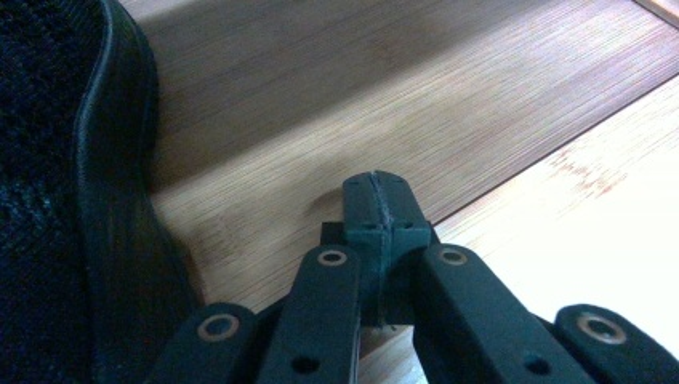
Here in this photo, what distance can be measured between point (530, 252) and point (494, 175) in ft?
0.092

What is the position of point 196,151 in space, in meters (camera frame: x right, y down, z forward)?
(-0.054, -0.016, 0.130)

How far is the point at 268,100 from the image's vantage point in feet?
0.458

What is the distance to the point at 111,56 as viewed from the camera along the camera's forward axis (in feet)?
0.384

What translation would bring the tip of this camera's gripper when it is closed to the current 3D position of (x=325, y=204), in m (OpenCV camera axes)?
(-0.014, -0.003, 0.006)

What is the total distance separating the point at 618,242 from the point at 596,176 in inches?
0.91

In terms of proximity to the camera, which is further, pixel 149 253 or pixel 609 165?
pixel 609 165

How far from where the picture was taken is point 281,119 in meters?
0.135

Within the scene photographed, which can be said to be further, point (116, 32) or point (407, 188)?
point (116, 32)

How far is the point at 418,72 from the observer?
0.466ft

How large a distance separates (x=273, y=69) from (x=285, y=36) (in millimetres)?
20

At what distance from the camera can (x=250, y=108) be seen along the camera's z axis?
13.8 centimetres

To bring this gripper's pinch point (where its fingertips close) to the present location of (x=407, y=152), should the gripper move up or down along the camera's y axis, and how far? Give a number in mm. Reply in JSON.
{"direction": "up", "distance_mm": 22}

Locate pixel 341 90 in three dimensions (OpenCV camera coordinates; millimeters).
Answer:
(1, -41, 140)

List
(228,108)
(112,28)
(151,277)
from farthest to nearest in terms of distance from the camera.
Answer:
(228,108), (112,28), (151,277)

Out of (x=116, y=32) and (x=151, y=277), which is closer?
(x=151, y=277)

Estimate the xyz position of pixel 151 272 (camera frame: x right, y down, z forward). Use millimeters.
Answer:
(-48, 20, 87)

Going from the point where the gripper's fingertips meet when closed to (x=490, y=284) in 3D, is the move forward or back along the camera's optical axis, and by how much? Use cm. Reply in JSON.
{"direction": "back", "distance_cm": 5.0}

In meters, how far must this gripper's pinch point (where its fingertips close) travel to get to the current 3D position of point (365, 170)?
0.019

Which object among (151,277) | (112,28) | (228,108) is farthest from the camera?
(228,108)

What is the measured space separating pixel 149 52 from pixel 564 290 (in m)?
0.182

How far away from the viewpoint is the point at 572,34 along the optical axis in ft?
0.484

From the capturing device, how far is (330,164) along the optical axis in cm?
12.6

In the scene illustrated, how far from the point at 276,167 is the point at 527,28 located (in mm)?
125

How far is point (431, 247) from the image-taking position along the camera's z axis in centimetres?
7.7

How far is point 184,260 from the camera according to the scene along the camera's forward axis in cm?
11.3

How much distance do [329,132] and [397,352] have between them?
0.260 ft
